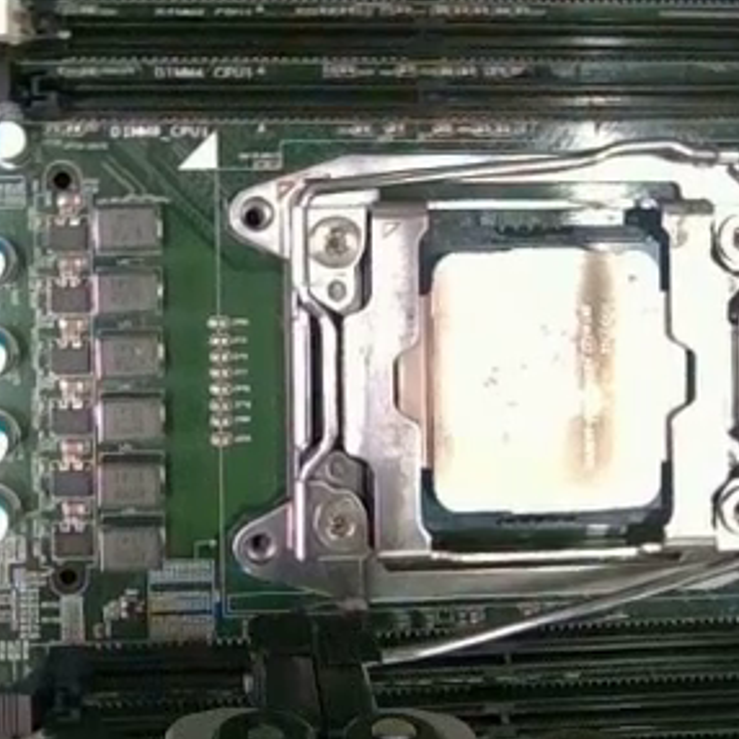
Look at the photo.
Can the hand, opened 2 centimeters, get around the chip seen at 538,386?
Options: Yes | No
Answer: No
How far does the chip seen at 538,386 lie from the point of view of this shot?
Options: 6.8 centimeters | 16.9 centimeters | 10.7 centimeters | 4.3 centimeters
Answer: 16.9 centimeters
